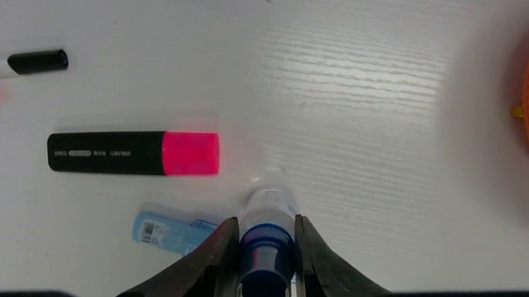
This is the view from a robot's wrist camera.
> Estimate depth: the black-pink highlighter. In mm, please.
222 mm.
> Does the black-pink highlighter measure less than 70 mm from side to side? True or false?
True.
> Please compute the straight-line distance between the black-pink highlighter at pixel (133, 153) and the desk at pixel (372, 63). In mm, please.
159 mm.
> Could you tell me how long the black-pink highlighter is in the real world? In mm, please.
106 mm.
